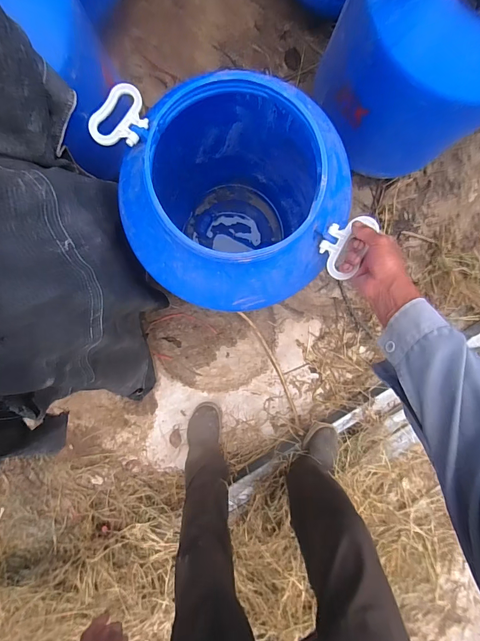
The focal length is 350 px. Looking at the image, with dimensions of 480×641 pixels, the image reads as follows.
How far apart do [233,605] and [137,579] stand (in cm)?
55.6

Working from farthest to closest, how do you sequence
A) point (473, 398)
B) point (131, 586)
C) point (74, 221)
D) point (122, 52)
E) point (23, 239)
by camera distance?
point (131, 586) > point (122, 52) > point (74, 221) > point (23, 239) > point (473, 398)

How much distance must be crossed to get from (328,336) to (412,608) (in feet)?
2.924

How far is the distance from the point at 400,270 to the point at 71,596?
46.47 inches

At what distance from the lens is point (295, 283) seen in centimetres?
58.3

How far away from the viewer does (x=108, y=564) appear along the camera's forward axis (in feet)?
3.071

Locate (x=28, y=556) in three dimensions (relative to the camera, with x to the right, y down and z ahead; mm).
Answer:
(-638, 711, 1003)

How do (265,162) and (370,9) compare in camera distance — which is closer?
(370,9)

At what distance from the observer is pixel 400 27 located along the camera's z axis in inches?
21.05

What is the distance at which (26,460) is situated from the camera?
39.81 inches

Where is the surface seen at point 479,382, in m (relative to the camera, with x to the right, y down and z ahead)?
(0.244, 0.064, 0.363)

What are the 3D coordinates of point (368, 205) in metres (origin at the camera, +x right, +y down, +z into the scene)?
(0.362, -0.321, 1.007)

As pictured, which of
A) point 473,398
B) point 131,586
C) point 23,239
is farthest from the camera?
point 131,586

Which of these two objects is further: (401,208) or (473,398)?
(401,208)

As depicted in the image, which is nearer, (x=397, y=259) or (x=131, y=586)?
(x=397, y=259)

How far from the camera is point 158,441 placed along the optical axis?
1.053 metres

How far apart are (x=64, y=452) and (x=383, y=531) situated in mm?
990

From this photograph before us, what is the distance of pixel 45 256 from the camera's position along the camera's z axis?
500 mm

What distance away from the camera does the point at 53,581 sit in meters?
0.956

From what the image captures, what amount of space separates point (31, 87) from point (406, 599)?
1.537 m

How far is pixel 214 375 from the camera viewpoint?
1048 millimetres

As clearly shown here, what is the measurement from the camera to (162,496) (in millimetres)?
1045

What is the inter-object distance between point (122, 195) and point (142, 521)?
2.979ft
